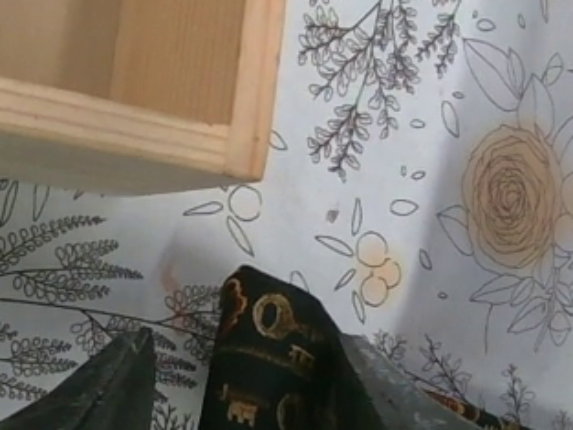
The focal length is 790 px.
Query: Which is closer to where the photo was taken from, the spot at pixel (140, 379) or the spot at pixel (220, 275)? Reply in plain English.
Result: For the spot at pixel (140, 379) versus the spot at pixel (220, 275), closer to the camera is the spot at pixel (140, 379).
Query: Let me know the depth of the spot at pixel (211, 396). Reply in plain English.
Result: From the look of it, the spot at pixel (211, 396) is 15 cm from the camera.
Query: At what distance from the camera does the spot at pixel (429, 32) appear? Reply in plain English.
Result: The distance from the camera to the spot at pixel (429, 32) comes out to 20 cm.
